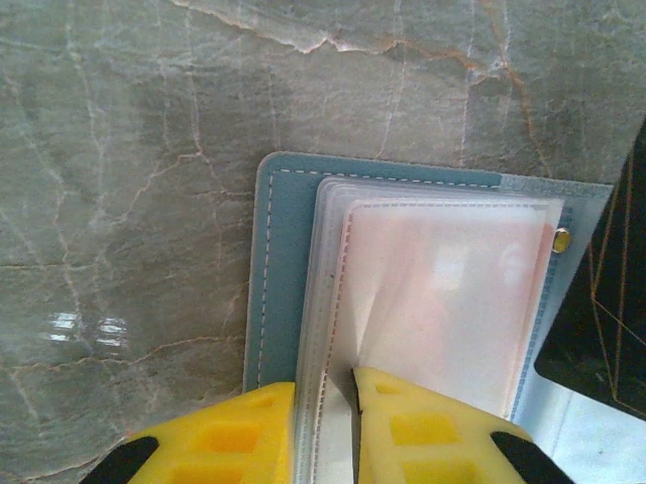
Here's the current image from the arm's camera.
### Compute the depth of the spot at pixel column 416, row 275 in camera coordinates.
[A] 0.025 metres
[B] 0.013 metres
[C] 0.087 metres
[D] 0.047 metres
[C] 0.087 metres

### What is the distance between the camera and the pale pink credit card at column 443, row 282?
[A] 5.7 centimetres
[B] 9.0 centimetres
[B] 9.0 centimetres

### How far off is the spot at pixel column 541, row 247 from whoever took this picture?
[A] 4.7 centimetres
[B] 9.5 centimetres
[B] 9.5 centimetres

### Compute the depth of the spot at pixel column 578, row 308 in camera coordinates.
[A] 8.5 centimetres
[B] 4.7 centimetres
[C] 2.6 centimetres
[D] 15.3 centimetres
[A] 8.5 centimetres

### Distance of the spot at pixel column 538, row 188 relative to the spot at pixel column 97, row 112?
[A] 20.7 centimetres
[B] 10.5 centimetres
[B] 10.5 centimetres

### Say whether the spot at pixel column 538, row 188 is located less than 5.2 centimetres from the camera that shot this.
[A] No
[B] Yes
[A] No

